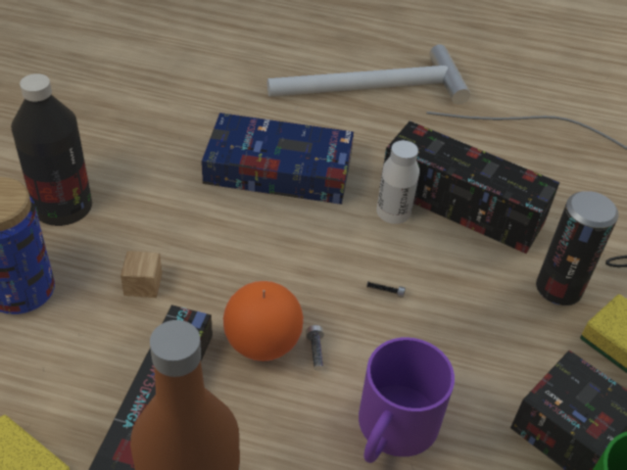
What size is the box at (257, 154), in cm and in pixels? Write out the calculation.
Real size ≈ 17.5 cm
Edge pixels: (207, 147), (347, 168)
Size in pixels = √((347 - 207)² + (168 - 147)²) = 142 px
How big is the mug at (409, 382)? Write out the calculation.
Real size ≈ 11.2 cm
Edge pixels: (396, 455), (417, 339)
Size in pixels = √((417 - 396)² + (455 - 339)²) = 118 px
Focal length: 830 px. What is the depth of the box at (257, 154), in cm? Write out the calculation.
Distance from the camera = focal length · real size / size in pixels = 830 · 17.5 / 142 = 102.3 cm
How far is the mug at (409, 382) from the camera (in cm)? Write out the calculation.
Distance from the camera = focal length · real size / size in pixels = 830 · 11.2 / 118 = 78.8 cm
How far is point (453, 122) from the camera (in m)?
1.15
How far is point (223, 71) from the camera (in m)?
1.20
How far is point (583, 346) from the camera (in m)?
0.89
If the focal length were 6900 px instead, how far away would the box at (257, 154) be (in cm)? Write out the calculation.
Distance from the camera = focal length · real size / size in pixels = 6900 · 17.5 / 142 = 850.4 cm
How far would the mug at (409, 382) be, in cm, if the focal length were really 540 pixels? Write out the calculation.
Distance from the camera = focal length · real size / size in pixels = 540 · 11.2 / 118 = 51.3 cm
